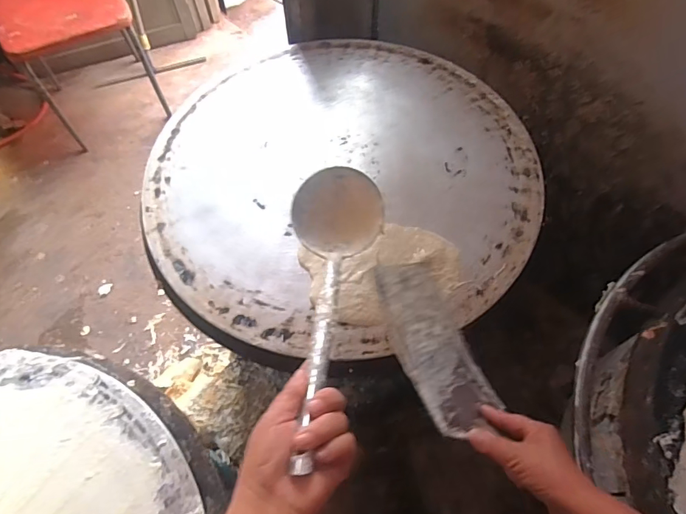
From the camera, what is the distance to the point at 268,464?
32.7 centimetres

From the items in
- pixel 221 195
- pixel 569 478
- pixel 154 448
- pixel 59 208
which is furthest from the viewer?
pixel 59 208

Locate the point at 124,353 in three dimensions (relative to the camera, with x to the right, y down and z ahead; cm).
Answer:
(-64.5, 28.7, 132.5)

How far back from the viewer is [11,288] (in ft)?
4.613

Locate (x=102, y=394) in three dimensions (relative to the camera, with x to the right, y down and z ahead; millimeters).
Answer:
(-309, 177, 576)

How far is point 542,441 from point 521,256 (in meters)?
0.277

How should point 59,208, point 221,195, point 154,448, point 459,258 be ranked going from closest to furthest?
point 154,448, point 459,258, point 221,195, point 59,208

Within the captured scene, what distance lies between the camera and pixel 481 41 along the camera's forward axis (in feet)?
3.118

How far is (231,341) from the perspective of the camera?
0.600m

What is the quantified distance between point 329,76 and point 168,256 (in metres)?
0.442

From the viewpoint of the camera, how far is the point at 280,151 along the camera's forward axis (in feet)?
2.401

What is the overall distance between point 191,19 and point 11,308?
140.7 cm

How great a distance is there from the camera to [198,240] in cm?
65.8

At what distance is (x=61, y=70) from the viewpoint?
1584 millimetres

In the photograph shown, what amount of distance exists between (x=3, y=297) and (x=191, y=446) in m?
1.214

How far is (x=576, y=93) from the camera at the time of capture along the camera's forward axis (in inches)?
35.24

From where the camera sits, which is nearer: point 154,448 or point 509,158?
point 154,448

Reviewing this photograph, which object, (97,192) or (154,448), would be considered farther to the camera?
(97,192)

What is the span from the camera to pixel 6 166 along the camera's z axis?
5.403 ft

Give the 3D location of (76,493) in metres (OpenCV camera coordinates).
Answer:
(-0.305, 0.272, 0.513)

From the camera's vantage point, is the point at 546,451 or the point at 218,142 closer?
the point at 546,451

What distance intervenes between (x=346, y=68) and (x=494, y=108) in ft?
0.918

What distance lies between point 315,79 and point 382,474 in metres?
0.952
